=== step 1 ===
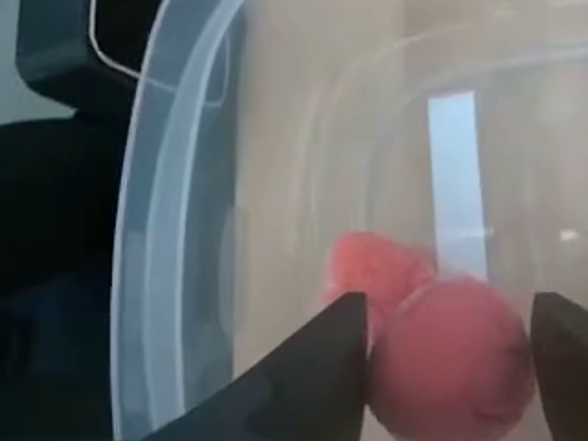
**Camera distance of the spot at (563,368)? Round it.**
8 centimetres.

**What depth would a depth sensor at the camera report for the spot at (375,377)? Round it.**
10 centimetres.

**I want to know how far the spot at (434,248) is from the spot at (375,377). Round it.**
6 centimetres.

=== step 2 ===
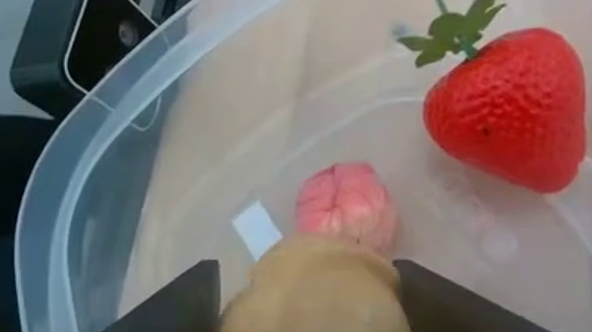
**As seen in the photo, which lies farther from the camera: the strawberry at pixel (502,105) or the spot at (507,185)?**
The spot at (507,185).

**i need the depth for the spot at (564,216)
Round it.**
14 centimetres.

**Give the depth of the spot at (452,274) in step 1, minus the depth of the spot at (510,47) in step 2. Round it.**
3 centimetres.

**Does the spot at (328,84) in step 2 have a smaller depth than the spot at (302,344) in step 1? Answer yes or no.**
No.

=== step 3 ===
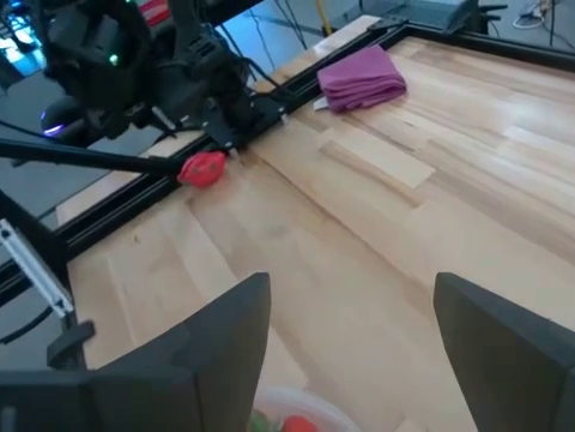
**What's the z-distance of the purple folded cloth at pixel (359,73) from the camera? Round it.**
63 centimetres.

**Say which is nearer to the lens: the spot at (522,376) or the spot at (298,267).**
The spot at (522,376).

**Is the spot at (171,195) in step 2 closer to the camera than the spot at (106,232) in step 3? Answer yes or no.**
Yes.

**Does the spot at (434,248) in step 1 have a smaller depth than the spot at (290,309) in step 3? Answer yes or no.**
Yes.

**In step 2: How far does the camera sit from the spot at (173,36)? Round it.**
20 centimetres.

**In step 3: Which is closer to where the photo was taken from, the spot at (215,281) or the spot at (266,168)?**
The spot at (215,281).

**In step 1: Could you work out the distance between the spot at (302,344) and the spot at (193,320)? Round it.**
11 centimetres.

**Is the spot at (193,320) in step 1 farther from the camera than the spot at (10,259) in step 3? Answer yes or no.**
No.

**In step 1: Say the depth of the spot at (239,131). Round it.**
19 centimetres.

